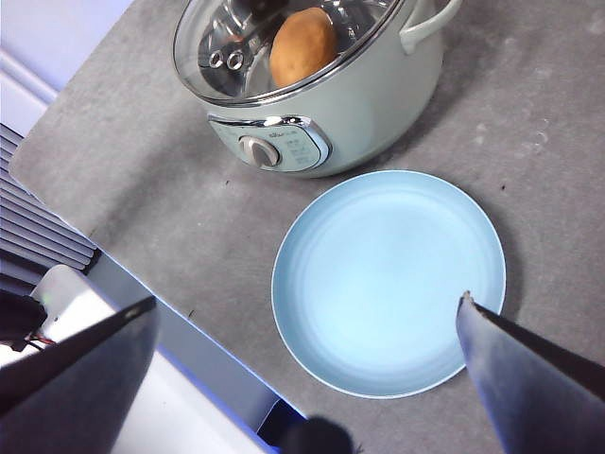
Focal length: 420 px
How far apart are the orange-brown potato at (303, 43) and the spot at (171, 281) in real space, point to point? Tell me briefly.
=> Around 11.4in.
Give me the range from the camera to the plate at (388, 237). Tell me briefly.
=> 15.4in.
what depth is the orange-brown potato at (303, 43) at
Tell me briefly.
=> Roughly 15.9in from the viewpoint.
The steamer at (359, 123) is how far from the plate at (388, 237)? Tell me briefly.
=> approx 4.2in
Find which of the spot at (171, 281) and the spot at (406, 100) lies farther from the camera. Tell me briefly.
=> The spot at (171, 281) is the farther one.
